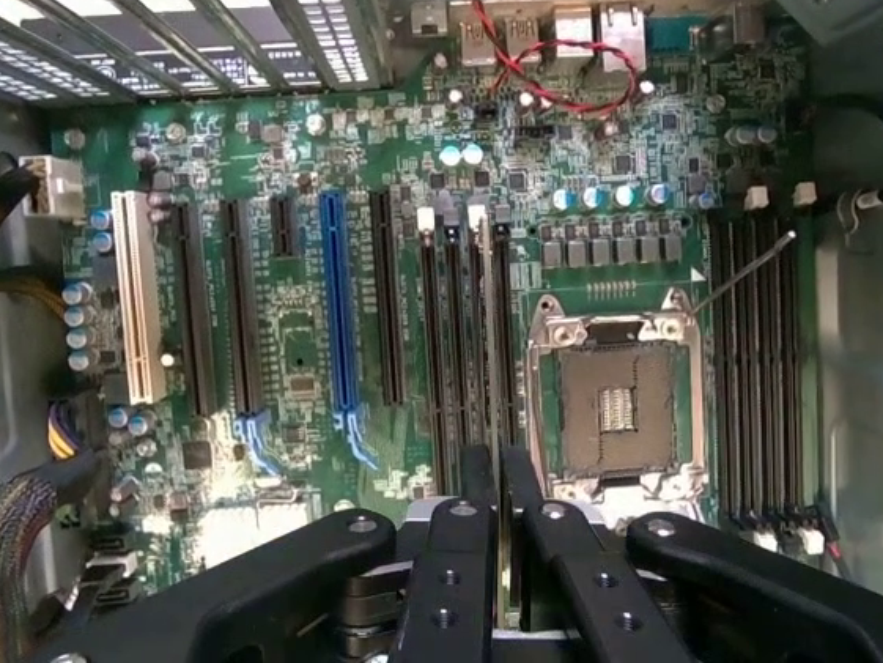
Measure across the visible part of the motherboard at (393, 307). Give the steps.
True size ≈ 32.2 cm
Edges: (68, 342), (813, 262)
Size in pixels = sqrt((813 - 68)^2 + (342 - 262)^2) = 749 px
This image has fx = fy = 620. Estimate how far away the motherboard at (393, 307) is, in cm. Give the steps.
Distance = focal length * true size / size in pixels = 620 * 32.2 / 749 = 26.7 cm
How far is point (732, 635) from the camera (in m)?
0.09
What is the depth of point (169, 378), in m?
0.27
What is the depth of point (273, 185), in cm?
26.3
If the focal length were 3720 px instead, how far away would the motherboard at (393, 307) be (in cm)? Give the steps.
Distance = focal length * true size / size in pixels = 3720 * 32.2 / 749 = 159.9 cm
